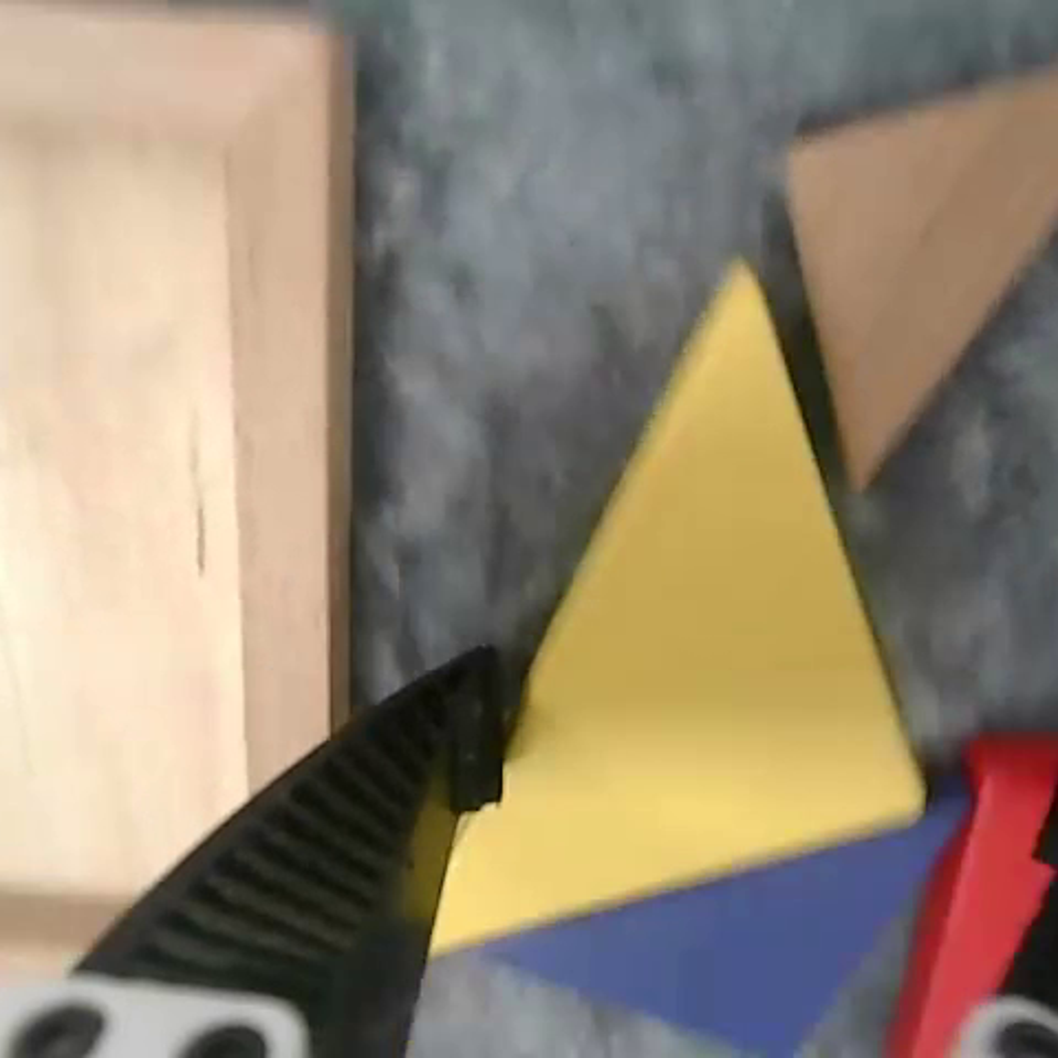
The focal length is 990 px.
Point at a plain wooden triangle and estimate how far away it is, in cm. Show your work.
Location: (944, 219)
Edge pixels: (838, 128), (1023, 267)
Apparent size = sqrt((1023 - 838)^2 + (267 - 128)^2) = 231 px
True size ≈ 2.2 cm
Distance = focal length * true size / apparent size = 990 * 2.2 / 231 = 9.4 cm
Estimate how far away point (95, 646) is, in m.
0.119
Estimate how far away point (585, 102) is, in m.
0.097
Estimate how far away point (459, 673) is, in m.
0.113
